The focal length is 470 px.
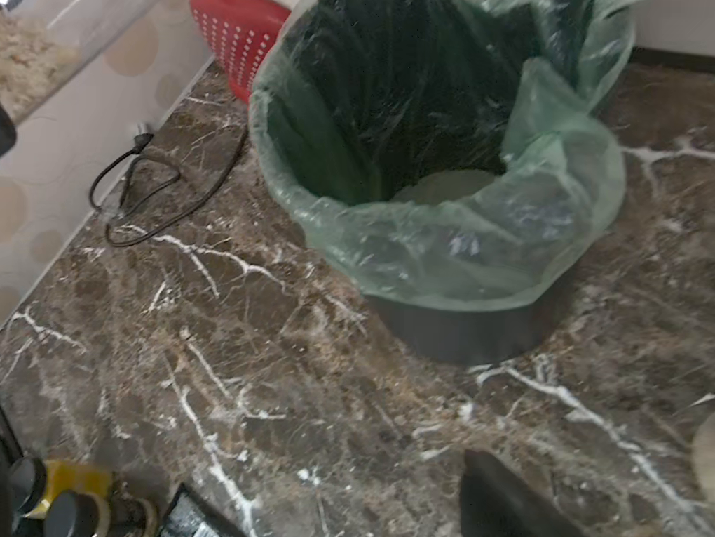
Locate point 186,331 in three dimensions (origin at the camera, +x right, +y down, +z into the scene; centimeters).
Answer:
(-20.2, 7.0, 53.6)

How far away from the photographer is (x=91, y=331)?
22.62 inches

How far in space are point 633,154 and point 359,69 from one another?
0.271 metres

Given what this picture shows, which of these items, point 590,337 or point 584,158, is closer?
point 584,158

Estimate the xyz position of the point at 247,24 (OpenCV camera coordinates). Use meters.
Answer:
(-0.115, -0.242, 0.467)

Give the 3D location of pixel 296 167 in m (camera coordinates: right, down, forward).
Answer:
(-0.042, -0.064, 0.316)

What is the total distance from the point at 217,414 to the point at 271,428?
63mm

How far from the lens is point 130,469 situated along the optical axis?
483 mm

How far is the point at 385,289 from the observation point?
10.41 inches

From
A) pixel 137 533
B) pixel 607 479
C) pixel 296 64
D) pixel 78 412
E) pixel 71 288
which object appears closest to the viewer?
pixel 296 64

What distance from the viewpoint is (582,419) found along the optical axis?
0.418m

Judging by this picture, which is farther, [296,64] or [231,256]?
[231,256]

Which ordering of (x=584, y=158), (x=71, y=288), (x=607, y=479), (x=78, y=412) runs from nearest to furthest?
1. (x=584, y=158)
2. (x=607, y=479)
3. (x=78, y=412)
4. (x=71, y=288)

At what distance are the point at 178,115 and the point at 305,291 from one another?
1.299 ft

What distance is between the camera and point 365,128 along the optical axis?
40.9 centimetres

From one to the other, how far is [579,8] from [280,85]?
0.564ft

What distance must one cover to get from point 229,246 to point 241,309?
0.084 meters

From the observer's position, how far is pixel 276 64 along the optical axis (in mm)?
306

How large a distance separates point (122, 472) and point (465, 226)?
45.8cm

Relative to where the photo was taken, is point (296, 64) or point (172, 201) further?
point (172, 201)

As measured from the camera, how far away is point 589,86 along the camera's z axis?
23.2 centimetres

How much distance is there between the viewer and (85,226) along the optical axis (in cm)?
66.5

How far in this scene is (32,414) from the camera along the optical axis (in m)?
0.544
